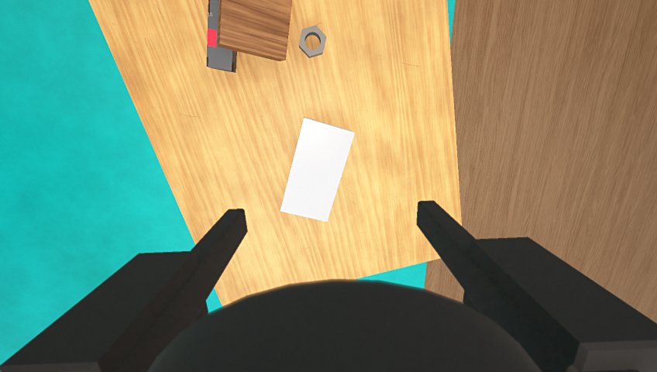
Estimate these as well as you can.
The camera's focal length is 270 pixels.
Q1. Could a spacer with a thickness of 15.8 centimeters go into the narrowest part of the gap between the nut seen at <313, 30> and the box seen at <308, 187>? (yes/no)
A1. no

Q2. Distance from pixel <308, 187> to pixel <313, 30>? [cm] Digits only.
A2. 20.6

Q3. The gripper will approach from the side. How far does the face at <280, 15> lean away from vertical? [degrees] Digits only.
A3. 68

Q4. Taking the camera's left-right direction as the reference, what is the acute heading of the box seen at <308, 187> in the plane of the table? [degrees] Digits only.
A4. 74

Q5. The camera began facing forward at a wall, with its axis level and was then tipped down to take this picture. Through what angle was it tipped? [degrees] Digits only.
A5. 72

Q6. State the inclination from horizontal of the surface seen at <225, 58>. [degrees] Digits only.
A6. 0

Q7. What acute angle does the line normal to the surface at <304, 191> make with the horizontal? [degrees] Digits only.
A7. 90

